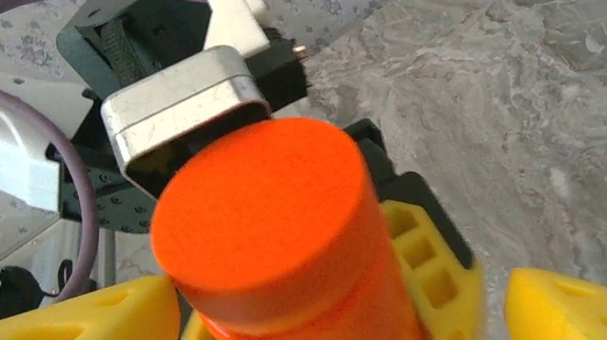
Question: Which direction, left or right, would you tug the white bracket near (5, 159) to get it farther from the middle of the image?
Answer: Left

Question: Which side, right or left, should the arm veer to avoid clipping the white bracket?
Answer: Right

